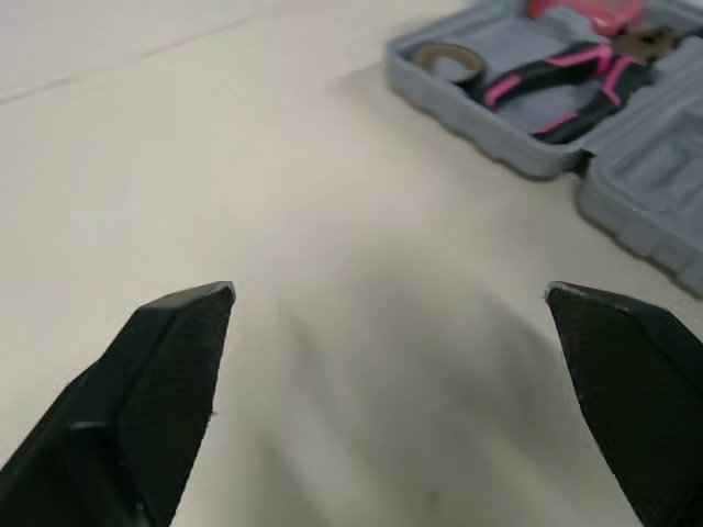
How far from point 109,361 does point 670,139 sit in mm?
249

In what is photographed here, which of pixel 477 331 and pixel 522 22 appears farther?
pixel 522 22

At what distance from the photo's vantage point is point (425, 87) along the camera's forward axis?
0.222 meters

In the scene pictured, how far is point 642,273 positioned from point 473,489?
112 mm

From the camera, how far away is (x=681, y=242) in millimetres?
158

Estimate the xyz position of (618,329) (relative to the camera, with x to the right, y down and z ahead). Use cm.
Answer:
(4.6, 1.2, 7.5)

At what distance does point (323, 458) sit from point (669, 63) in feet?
0.901

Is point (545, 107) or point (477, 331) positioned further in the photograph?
point (545, 107)

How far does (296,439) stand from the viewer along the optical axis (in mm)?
125

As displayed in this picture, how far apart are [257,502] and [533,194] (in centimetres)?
16.2

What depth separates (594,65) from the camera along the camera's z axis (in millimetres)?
236

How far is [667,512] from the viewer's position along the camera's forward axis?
0.063m

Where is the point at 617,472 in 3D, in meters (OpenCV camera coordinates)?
(0.046, 0.036, 0.074)

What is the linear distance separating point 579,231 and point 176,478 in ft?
0.565

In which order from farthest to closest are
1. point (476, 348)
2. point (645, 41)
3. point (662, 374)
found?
point (645, 41)
point (476, 348)
point (662, 374)

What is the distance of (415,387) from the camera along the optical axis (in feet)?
0.451

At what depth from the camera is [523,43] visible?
0.255m

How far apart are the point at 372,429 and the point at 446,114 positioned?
0.159 m

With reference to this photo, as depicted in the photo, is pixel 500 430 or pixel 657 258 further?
pixel 657 258

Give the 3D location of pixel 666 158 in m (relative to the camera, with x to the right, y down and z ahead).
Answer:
(0.146, -0.049, 0.199)

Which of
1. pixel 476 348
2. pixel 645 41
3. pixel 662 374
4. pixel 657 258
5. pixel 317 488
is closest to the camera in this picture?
pixel 662 374

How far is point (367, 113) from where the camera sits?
9.00 inches

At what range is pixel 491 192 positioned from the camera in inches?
7.59
